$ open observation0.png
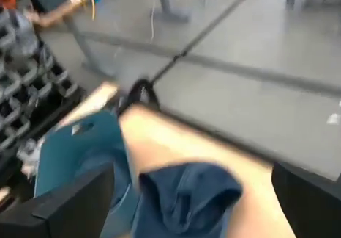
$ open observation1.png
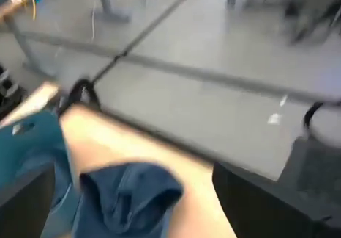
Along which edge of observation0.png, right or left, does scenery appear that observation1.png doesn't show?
left

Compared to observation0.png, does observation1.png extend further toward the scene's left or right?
right

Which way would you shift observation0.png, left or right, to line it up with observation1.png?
left

